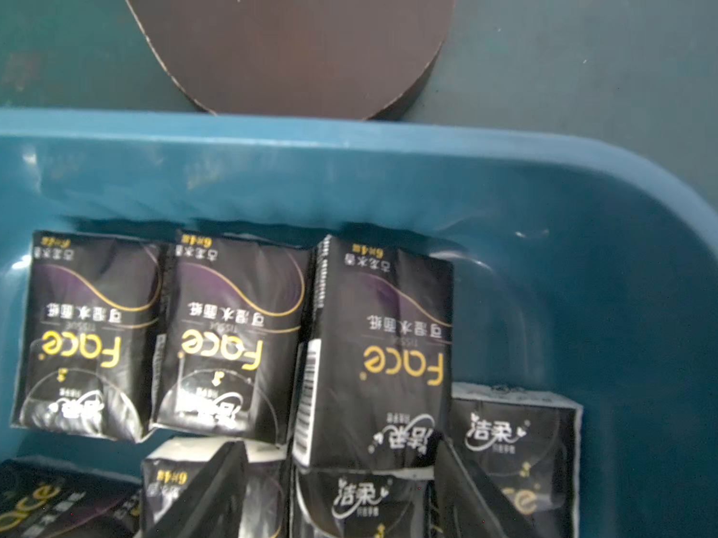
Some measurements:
Would a gripper entering from the right border of the photo reach the black pack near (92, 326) sooner than one entering from the left border?
no
Would the blue storage box near (613, 302) have to move leftward in the picture to reach its centre?
yes
